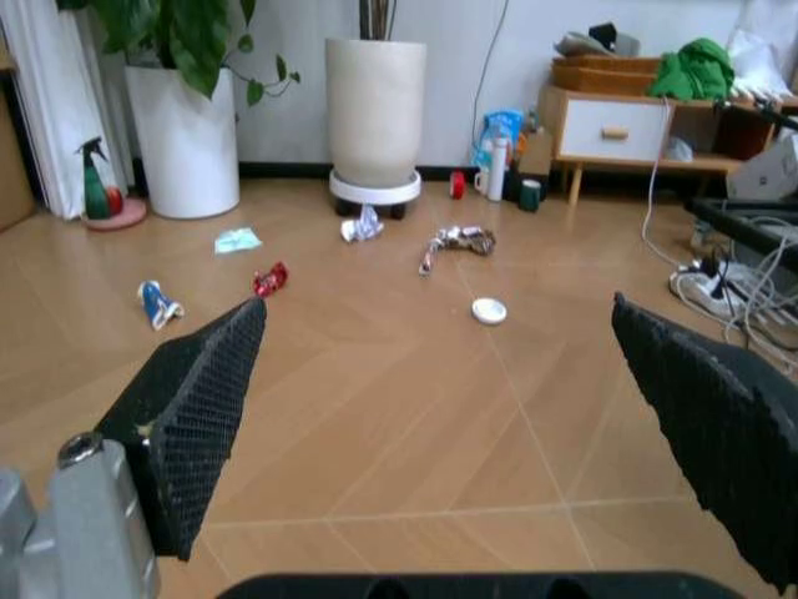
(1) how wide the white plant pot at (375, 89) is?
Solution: 0.373 m
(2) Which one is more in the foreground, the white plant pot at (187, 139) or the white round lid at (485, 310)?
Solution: the white round lid
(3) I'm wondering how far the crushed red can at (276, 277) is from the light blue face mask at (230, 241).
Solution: 0.334 m
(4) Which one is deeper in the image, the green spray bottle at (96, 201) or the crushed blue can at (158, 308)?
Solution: the green spray bottle
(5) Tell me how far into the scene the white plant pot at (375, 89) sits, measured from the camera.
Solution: 1.465 m
